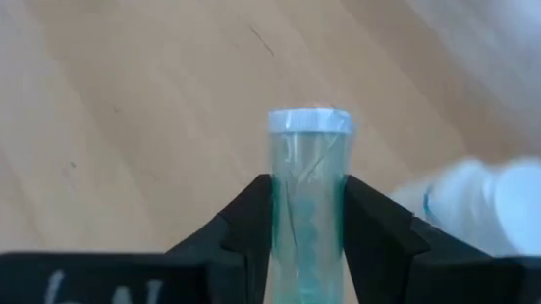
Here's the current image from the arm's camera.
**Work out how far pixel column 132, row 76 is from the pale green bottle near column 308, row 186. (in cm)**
15.4

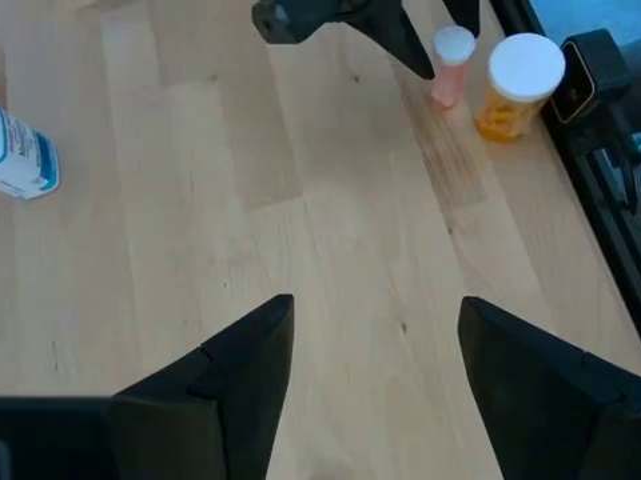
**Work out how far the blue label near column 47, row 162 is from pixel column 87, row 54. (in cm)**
11.5

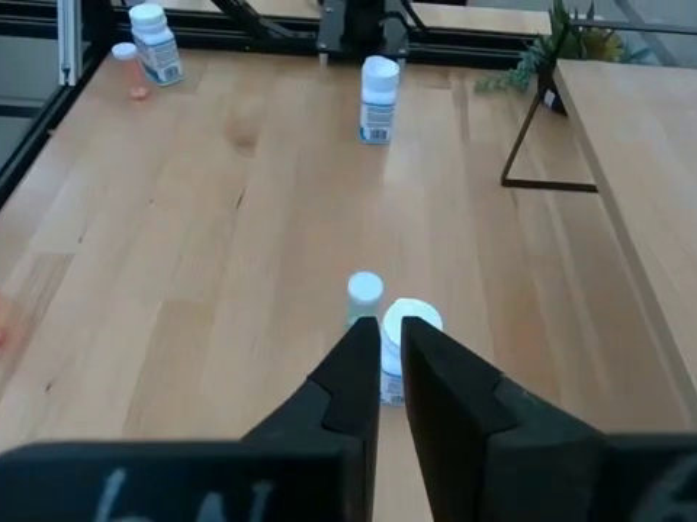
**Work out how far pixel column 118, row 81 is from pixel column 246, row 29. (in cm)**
18.9

